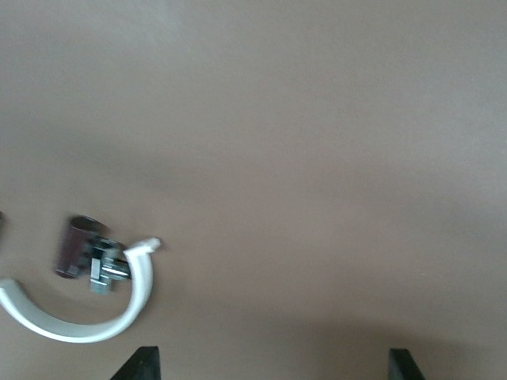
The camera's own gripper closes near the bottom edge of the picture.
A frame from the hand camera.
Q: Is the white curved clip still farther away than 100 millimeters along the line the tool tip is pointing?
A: Yes.
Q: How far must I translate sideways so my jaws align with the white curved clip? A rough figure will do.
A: Left: 304 millimeters.
